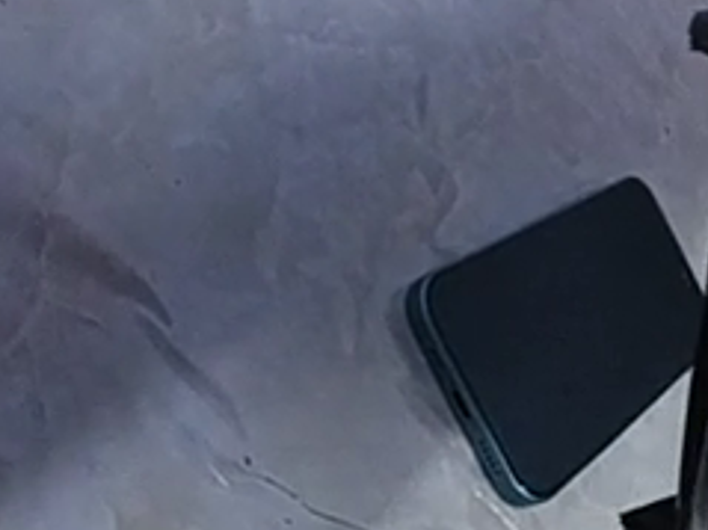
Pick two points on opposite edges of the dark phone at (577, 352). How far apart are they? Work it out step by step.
Real span ≈ 6.9 cm
Endpoints: (519, 236), (618, 434)
Span in pixels = √((618 − 519)² + (434 − 236)²) = 221 px
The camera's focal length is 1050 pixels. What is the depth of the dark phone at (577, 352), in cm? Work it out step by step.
Depth = focal length × real span ÷ span in pixels = 1050 × 6.9 ÷ 221 = 32.8 cm
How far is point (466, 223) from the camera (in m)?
0.31
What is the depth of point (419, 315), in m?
0.28
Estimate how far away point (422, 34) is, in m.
0.33
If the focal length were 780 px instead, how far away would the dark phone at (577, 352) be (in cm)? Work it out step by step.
Depth = focal length × real span ÷ span in pixels = 780 × 6.9 ÷ 221 = 24.4 cm
